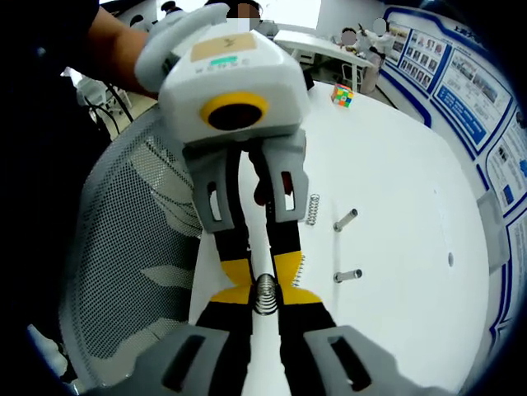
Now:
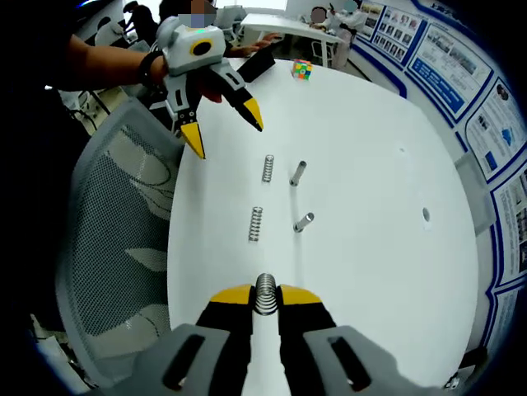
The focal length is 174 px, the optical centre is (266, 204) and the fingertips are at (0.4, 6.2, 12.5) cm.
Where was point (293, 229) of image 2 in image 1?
[333, 279]
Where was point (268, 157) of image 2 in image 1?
[314, 196]
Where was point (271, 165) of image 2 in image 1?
[316, 206]
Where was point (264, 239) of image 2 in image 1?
[303, 287]
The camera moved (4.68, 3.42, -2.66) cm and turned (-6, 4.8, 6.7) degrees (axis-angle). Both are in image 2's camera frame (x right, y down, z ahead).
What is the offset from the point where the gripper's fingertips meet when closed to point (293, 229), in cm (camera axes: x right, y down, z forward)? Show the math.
Match in image 1: (333, 279)
Lens distortion: too large to triangulate
Estimated depth ≈ 27.2 cm
Right of the camera = (x − centre x) × depth / focal length = (293 − 266) × 27.2 / 174 = 4.2 cm
Down from the camera = (y − centre y) × depth / focal length = (229 − 204) × 27.2 / 174 = 3.9 cm
Offset = (right, down, depth) − fingertips = (4.2, 3.9, 27.2) − (0.4, 6.2, 12.5) = (3.8, -2.3, 14.7) cm
Is that point where the fingertips would close? no
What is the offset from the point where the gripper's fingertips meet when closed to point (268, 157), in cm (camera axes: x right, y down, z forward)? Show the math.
Match in image 1: (314, 196)
Lens distortion: small
Corrected for the turn = (314, 196) rotated by (6, -4.8, -6.7) degrees = (297, 173)
Disparity in x = 297 − 268 = 29 px
Pixels from centre = 297 − 266 = 31 px
Depth = (focal length × move right − pixels from centre × move ahead) / disparity = (174 × 4.68 − 31 × (-2.66)) / 29 = (814.32 − (-82.46)) / 29 = 896.78 / 29 = 30.9 cm
Right of the camera ≈ 0.4 cm
Down from the camera ≈ -8.6 cm
Offset = (right, down, depth) − fingertips = (0.4, -8.6, 30.9) − (0.4, 6.2, 12.5) = (0.0, -14.8, 18.4) cm
Is that point where the fingertips would close? no
